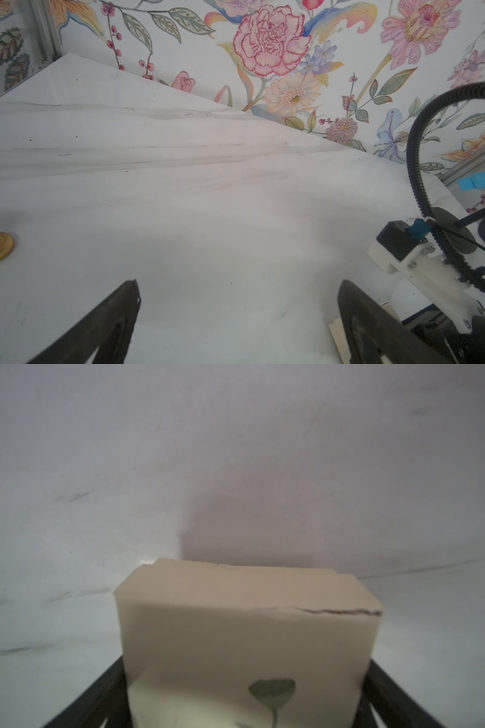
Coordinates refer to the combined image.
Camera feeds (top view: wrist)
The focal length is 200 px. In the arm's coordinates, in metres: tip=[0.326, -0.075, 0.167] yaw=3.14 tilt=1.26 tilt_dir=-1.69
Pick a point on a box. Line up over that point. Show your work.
Box: pixel (336, 334)
Where the gripper would land: (185, 342)
Offset right in the picture ≈ 0.183 m
Offset up in the picture ≈ 0.013 m
Picture right, in the arm's axes = (cos(yaw), sin(yaw)) = (cos(3.14), sin(3.14)) = (-1.000, 0.002)
Picture up, in the arm's axes = (-sin(yaw), cos(yaw)) = (-0.002, -1.000)
Move = offset right * picture right + offset up * picture up = 0.183 * (-1.000, 0.002) + 0.013 * (-0.002, -1.000) = (-0.183, -0.013) m
Goal = tip + move = (0.326, -0.075) + (-0.183, -0.013) = (0.143, -0.088) m
Distance to move = sqrt((-0.183)^2 + (-0.013)^2) = 0.183 m
Lined up to begin with (within 0.02 m)? 0.183 >= 0.02, so no
